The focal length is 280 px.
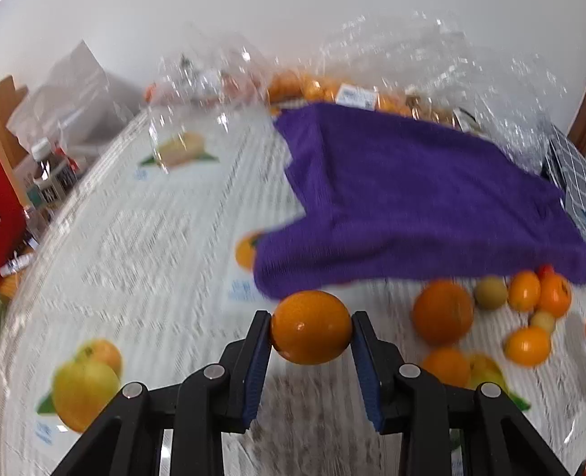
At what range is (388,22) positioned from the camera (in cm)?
33.3

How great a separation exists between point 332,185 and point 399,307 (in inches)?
4.07

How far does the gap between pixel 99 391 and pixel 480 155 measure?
0.47 m

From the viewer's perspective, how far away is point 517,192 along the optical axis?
0.28 metres

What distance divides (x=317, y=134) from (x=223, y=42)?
0.21 metres

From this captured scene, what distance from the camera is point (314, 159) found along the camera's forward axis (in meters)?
0.21

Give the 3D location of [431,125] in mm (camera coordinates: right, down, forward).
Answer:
(178, -149, 309)

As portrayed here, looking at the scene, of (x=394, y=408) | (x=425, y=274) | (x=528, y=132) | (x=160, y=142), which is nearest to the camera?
(x=394, y=408)

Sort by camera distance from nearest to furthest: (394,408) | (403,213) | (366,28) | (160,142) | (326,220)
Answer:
1. (394,408)
2. (326,220)
3. (403,213)
4. (160,142)
5. (366,28)

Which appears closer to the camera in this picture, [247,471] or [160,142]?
[247,471]

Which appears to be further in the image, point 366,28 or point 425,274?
point 366,28

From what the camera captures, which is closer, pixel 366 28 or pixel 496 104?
pixel 496 104

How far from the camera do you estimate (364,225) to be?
16.5 centimetres

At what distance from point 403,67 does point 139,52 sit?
48.7 cm

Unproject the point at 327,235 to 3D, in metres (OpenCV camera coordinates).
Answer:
(0.020, -0.002, 0.159)

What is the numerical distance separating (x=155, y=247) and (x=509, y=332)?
0.909 ft

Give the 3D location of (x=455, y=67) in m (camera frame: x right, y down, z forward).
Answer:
(0.255, -0.281, 0.329)

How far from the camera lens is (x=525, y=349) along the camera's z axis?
0.419 ft

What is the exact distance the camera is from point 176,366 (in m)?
0.13

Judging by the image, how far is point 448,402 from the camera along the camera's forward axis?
6.0 cm

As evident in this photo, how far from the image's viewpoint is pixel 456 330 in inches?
5.30

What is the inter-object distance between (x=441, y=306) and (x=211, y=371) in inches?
5.03

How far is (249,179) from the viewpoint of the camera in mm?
246
